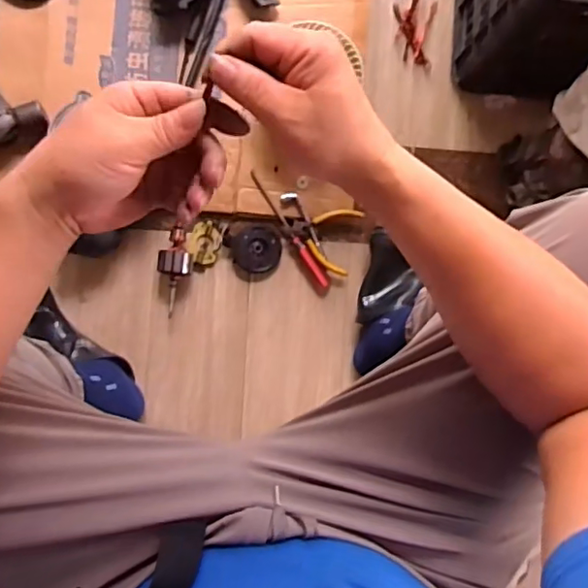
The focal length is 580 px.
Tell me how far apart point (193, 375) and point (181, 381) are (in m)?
0.018

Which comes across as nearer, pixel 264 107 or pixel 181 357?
pixel 264 107

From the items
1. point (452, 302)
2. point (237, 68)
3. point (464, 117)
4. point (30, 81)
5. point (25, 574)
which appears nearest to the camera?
point (237, 68)

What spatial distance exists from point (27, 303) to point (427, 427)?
1.028 ft

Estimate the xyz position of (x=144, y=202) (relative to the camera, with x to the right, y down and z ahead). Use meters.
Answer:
(-0.100, -0.061, 0.390)

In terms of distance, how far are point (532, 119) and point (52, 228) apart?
2.533ft

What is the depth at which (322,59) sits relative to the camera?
34.2 cm

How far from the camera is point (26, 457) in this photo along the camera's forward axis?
1.385ft

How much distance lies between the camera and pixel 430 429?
0.471 metres

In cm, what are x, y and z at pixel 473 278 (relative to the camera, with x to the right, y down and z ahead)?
(11.1, -0.9, 36.4)

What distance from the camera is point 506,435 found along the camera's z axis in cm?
45.2

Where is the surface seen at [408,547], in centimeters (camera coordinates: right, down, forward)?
(9.5, 21.2, 48.6)

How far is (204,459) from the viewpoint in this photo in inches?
19.00

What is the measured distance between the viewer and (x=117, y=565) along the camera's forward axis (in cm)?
46.7

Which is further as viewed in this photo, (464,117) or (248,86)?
(464,117)

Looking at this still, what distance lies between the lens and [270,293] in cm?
85.7

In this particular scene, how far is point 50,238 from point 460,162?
69.4 centimetres

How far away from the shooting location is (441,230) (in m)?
0.365

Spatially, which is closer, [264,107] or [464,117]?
[264,107]

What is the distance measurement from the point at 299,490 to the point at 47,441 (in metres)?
0.200

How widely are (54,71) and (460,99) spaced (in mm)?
591

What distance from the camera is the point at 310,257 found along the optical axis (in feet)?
2.784

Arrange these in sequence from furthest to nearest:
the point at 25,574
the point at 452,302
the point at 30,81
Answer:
the point at 30,81, the point at 25,574, the point at 452,302
